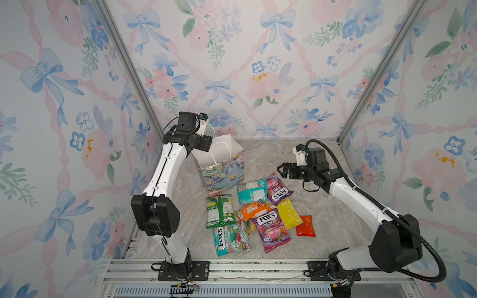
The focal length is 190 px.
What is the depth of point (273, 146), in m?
1.20
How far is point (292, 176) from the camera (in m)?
0.76
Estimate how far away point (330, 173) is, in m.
0.62
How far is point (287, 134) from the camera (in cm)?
125.1
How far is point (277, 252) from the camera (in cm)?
80.4
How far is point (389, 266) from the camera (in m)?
0.43
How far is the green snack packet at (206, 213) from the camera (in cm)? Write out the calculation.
True span: about 15.5 cm
Edge pixels: (206, 197), (206, 229)
Span in the image = 229 - 197 = 32 px
Depth = focal length * true span / span in the image = 190 * 15.5 / 32 = 92.0 cm
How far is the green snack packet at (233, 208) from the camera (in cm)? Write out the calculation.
True span: about 14.9 cm
Edge pixels: (231, 194), (235, 223)
Span in the image = sqrt((235 - 231)^2 + (223 - 194)^2) = 29 px
Depth = focal length * true span / span in the image = 190 * 14.9 / 29 = 97.6 cm
